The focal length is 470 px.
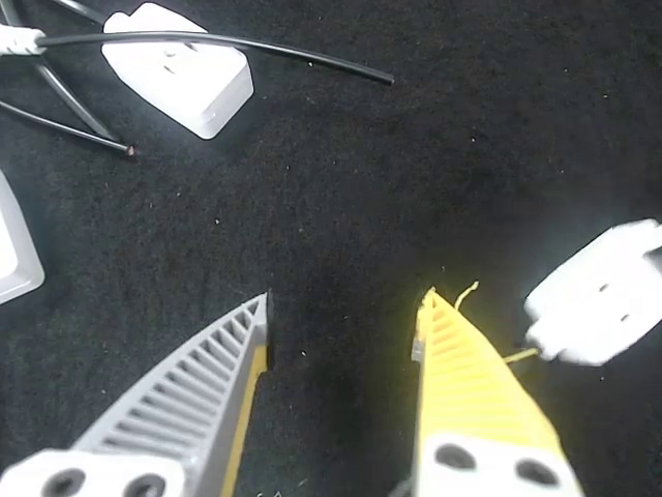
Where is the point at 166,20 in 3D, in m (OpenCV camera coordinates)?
(-0.056, -0.081, 0.173)

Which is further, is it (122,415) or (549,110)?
(549,110)

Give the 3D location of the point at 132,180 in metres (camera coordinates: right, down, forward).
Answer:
(-0.067, -0.022, 0.172)

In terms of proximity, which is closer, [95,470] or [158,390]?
[95,470]

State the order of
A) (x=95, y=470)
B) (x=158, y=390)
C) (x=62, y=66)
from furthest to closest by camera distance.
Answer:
1. (x=62, y=66)
2. (x=158, y=390)
3. (x=95, y=470)

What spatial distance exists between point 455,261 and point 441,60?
8.7 cm

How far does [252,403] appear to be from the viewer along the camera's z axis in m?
0.15

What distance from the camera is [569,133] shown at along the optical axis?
0.19 metres

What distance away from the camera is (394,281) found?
0.17 metres

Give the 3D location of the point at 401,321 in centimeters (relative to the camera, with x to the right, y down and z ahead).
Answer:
(2.9, 2.8, 16.4)

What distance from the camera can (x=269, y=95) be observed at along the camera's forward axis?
18.6 centimetres

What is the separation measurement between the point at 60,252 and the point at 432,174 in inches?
5.40

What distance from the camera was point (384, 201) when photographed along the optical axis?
0.579 ft

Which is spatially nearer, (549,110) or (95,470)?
(95,470)

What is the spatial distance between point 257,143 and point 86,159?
6.2 centimetres

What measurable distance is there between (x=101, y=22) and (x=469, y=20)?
152 millimetres

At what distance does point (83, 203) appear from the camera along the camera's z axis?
0.17 meters

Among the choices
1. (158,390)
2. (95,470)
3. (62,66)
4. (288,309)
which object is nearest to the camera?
(95,470)

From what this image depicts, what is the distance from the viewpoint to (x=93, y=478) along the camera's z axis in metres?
0.07

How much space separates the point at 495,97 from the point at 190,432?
6.81 inches

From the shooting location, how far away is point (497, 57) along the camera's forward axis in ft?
0.66

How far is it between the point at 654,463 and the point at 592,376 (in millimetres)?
33

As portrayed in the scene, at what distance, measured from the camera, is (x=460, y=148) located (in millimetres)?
186
